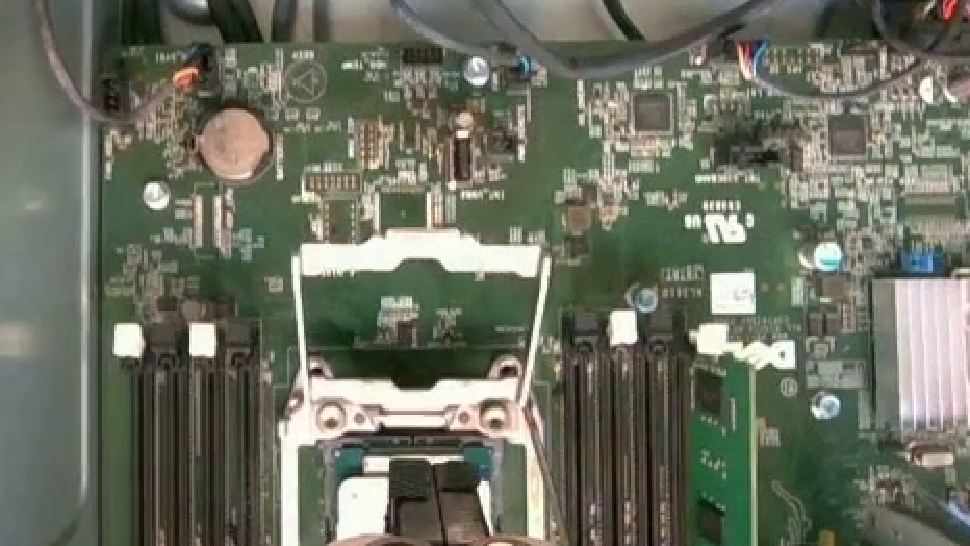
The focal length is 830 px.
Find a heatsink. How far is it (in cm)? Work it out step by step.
Location: (960, 342)
Edge pixels: (959, 277), (965, 429)
Size in the image = sqrt((965 - 959)**2 + (429 - 277)**2) = 152 px
Real size ~ 4.2 cm
Depth = focal length * real size / size in the image = 830 * 4.2 / 152 = 22.9 cm
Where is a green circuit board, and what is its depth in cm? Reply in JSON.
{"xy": [683, 184], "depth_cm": 24.2}
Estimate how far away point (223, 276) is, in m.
0.241
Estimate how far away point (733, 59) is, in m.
0.230
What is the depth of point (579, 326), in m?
0.222
